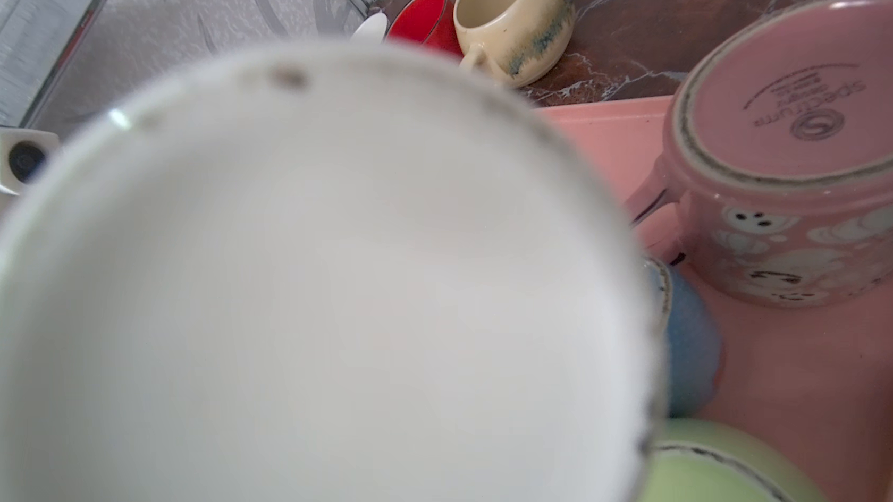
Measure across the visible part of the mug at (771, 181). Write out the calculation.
True size ~ 13.2 cm
Edge pixels: (771, 15), (771, 304)
Apparent size = 304 - 15 = 289 px
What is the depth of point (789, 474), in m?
0.12
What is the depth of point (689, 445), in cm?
12.7
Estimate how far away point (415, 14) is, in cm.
41.8
